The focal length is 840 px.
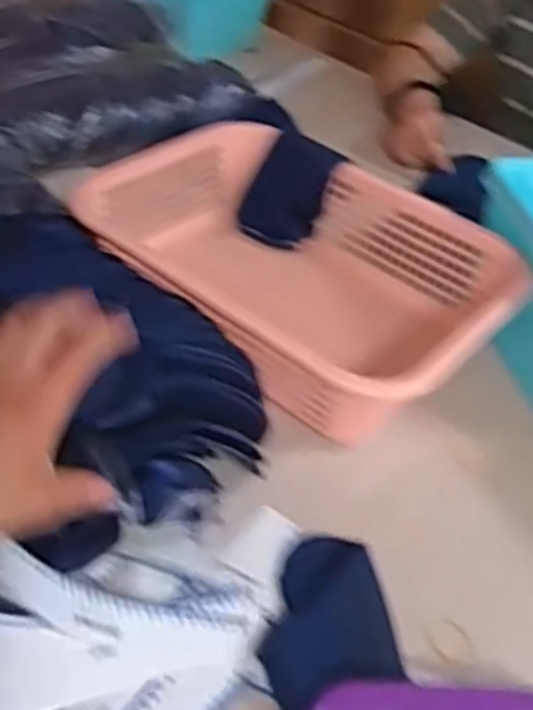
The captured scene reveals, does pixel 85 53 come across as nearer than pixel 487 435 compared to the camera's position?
No

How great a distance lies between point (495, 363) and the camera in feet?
2.85

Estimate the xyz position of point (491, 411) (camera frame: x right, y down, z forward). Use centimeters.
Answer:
(20.7, 5.0, 80.8)

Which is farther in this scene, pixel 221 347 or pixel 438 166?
pixel 438 166

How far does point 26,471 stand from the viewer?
0.45 m

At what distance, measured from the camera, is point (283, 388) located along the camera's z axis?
2.371 ft

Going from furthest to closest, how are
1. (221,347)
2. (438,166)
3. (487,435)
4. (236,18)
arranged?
(236,18), (438,166), (487,435), (221,347)

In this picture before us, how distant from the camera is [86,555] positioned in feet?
1.84

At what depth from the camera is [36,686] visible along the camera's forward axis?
1.792 ft

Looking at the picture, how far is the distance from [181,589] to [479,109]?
3.646 ft

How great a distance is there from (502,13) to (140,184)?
815mm

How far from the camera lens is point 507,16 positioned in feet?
4.47

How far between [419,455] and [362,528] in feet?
0.29

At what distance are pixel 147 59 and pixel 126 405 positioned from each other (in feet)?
2.21

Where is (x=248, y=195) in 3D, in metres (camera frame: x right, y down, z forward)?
(-0.021, -0.188, 0.975)

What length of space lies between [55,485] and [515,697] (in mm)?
315

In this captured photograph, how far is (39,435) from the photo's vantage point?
0.46 meters

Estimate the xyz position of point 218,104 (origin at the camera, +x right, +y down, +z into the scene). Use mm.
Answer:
(-63, -335, 1093)

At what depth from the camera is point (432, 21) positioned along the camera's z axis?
4.553 ft

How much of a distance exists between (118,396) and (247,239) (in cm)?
41.7

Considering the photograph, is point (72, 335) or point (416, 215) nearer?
point (72, 335)

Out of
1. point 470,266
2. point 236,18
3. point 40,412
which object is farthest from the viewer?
point 236,18

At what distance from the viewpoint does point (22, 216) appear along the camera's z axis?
758mm
